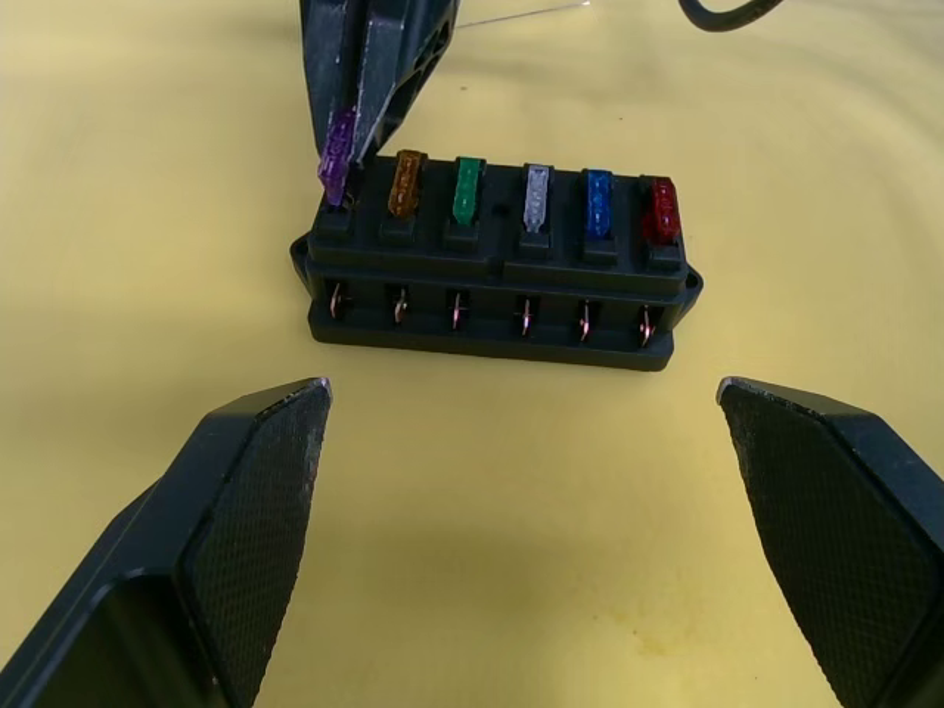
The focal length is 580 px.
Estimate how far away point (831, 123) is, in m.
0.22
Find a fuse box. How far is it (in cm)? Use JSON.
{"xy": [466, 254], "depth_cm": 14.1}
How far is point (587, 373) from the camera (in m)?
0.16
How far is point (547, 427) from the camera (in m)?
0.15
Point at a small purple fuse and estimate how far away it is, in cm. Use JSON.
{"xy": [335, 161], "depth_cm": 13.1}
